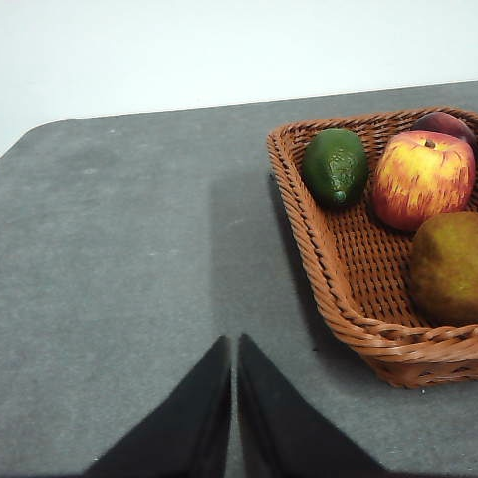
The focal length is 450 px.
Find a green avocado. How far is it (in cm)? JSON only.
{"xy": [337, 163], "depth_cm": 36.1}
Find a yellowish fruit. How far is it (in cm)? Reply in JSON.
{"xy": [464, 268], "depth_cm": 24.6}
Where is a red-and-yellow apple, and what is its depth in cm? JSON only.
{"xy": [422, 180], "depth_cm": 31.0}
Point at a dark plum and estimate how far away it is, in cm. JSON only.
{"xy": [447, 123], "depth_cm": 36.9}
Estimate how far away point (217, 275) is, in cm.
34.3
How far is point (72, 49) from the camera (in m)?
0.646
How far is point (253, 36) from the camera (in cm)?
65.6
